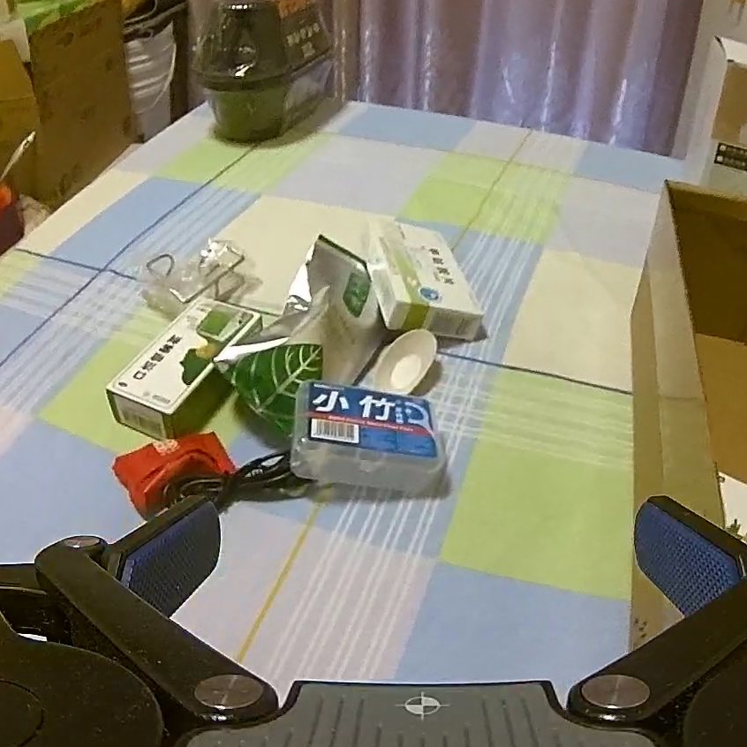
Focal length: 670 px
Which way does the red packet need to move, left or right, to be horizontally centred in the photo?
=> right
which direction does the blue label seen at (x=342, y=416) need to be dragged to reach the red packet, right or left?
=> left
